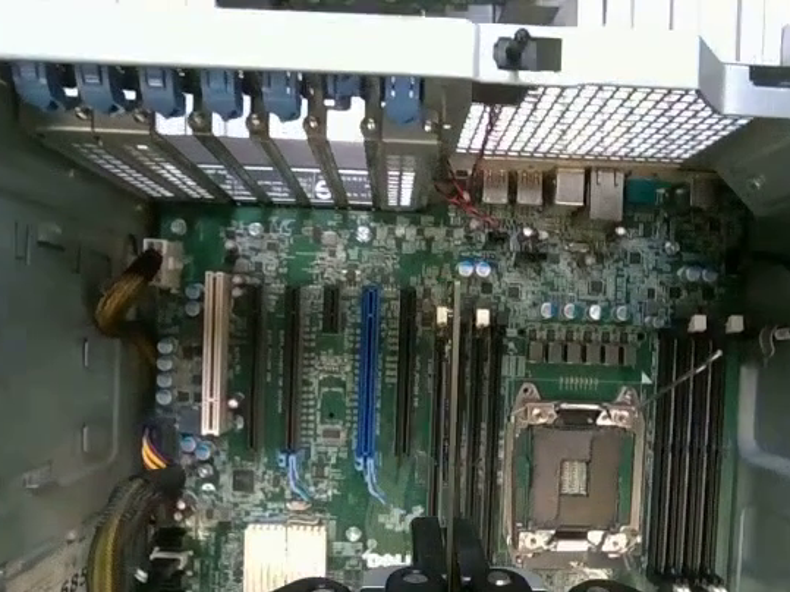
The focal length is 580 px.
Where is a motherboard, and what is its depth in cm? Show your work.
Location: (370, 372)
Opposite edges: (153, 416), (730, 381)
Size in pixels = sqrt((730 - 153)^2 + (416 - 381)^2) = 578 px
Real size ≈ 31.7 cm
Distance = focal length * real size / size in pixels = 580 * 31.7 / 578 = 31.8 cm
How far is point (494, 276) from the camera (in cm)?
31.6
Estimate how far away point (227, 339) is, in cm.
31.4
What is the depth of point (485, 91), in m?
0.175
